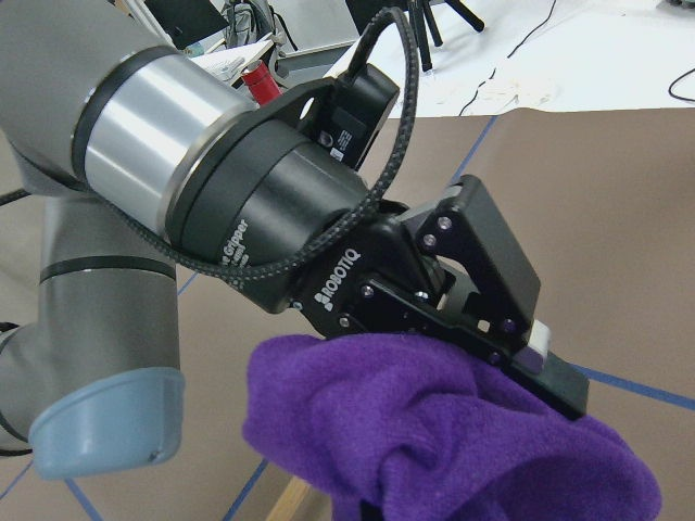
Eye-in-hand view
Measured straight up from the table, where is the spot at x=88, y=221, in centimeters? 37.7 cm
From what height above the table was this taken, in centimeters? 46.6 cm
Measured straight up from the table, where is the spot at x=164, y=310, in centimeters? 32.4 cm
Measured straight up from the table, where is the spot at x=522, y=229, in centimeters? 0.0 cm
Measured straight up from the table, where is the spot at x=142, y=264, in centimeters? 34.7 cm
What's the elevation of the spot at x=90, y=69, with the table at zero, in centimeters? 43.9 cm
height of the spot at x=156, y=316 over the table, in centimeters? 32.7 cm
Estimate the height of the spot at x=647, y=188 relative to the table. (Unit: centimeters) 0.0 cm
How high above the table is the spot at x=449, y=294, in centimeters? 31.9 cm
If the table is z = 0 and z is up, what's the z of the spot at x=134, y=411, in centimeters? 31.6 cm
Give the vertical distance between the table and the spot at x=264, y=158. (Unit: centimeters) 38.7 cm
